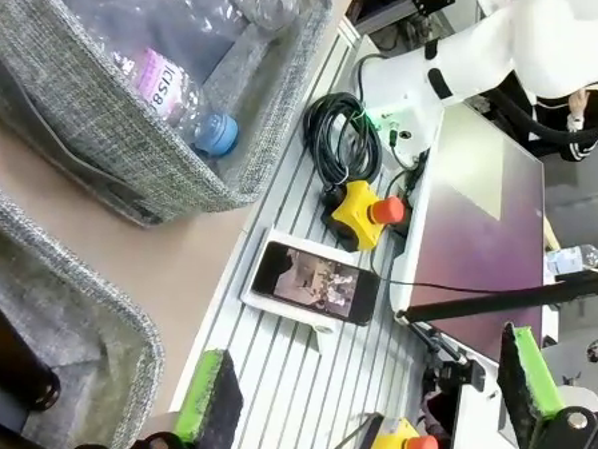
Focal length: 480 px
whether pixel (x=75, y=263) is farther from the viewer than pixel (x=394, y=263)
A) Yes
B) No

B

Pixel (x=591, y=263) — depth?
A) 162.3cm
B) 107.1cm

B

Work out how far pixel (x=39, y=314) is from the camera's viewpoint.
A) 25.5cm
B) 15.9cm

A

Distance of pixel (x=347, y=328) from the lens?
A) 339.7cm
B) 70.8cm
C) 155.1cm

B

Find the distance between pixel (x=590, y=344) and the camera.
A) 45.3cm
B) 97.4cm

B

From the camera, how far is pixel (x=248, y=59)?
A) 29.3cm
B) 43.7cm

B

